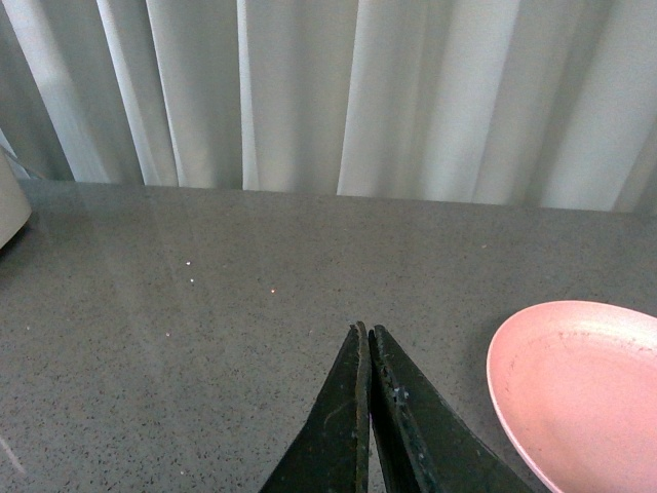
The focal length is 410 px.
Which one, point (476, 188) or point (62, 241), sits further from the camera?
point (476, 188)

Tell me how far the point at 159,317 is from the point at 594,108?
1.954ft

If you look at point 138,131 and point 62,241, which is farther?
point 138,131

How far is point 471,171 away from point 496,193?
60 millimetres

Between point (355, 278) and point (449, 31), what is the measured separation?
0.333 m

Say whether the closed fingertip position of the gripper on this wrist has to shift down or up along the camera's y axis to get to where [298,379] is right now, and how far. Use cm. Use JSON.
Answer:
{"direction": "down", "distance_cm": 8.9}

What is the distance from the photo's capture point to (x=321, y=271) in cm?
48.8

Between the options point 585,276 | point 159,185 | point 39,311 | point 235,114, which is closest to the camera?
point 39,311

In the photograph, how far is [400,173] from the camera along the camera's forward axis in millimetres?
636

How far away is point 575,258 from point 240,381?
16.82 inches

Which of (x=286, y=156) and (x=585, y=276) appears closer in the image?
(x=585, y=276)

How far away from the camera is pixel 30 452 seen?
0.304m

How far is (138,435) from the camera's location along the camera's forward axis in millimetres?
314

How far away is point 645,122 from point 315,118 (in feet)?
1.425

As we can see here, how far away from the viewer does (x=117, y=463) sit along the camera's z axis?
296 millimetres

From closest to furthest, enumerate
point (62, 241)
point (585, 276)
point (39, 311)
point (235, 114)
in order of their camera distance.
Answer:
point (39, 311) < point (585, 276) < point (62, 241) < point (235, 114)

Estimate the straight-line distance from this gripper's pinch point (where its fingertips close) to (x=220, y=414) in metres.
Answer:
0.270

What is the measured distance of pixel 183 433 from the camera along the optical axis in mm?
315

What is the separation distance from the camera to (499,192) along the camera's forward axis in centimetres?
62.0

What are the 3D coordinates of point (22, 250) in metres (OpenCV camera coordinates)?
(-0.406, -0.003, 0.539)

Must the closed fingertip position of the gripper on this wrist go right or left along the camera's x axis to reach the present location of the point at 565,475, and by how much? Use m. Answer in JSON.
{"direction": "right", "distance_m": 0.157}

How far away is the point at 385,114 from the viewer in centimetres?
57.1

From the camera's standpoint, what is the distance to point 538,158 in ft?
1.950

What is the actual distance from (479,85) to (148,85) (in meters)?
0.457

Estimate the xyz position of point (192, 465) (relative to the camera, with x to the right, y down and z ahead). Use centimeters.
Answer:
(-9.8, 15.4, 29.4)

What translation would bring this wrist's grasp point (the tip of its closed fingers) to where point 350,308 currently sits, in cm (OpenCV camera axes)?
(1.5, 3.8, 33.2)

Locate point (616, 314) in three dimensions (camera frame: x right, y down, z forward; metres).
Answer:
(0.278, 0.060, 0.390)
